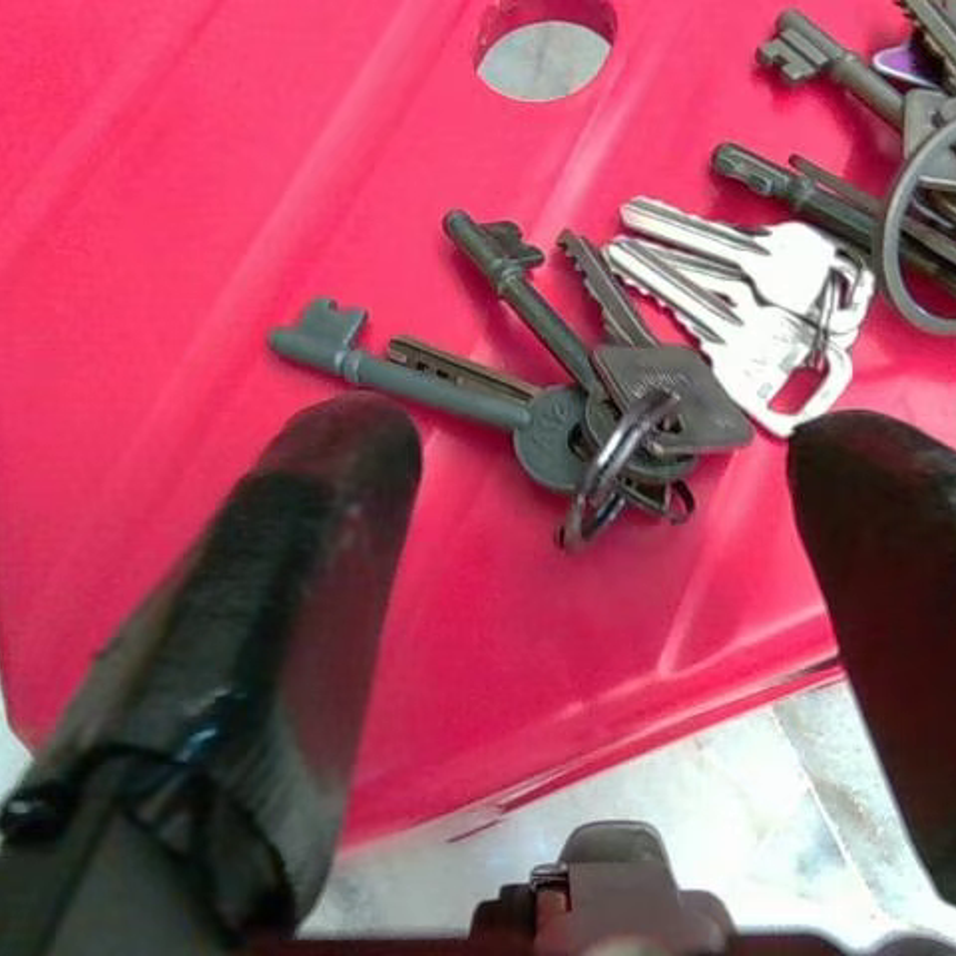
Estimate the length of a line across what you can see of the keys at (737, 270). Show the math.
True span ≈ 4.3 cm
Edge pixels: (676, 209), (847, 381)
Apparent span = √((847 − 676)² + (381 − 209)²) = 243 px
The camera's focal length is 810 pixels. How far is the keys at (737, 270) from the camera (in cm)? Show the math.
Distance = focal length × true span / apparent span = 810 × 4.3 / 243 = 14.3 cm
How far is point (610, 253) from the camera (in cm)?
14.3
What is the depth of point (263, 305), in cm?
14.8
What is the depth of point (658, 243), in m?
0.143
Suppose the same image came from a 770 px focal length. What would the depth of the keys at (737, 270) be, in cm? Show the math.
Distance = focal length × true span / apparent span = 770 × 4.3 / 243 = 13.6 cm
